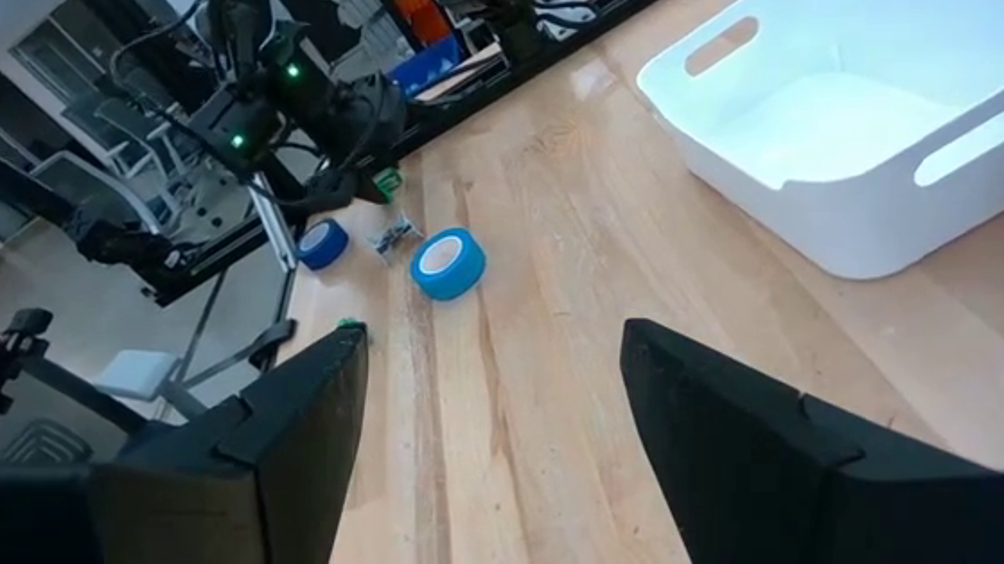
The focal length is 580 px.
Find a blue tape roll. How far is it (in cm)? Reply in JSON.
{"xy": [448, 264], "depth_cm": 47.7}
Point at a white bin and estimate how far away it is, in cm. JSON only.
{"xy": [839, 124], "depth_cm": 37.6}
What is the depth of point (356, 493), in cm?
39.6
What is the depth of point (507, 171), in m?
0.58
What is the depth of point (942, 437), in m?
0.24
